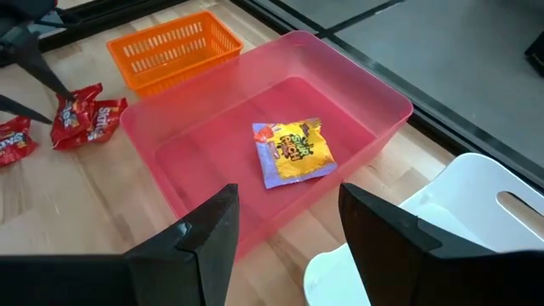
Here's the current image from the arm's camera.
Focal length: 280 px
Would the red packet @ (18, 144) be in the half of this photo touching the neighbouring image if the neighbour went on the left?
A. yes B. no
A
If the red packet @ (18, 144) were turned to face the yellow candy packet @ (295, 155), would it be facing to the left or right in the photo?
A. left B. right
B
